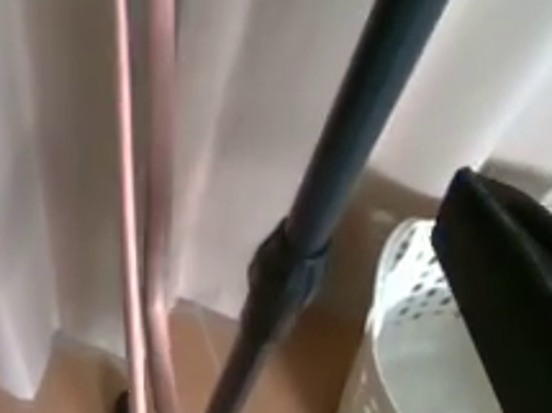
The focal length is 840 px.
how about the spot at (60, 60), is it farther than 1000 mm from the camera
Nope.
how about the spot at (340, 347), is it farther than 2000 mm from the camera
Nope.
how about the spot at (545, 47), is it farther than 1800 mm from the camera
Nope.
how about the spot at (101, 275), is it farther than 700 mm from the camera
Yep.
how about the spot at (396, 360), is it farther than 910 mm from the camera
Yep.
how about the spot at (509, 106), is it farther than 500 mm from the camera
Yep.
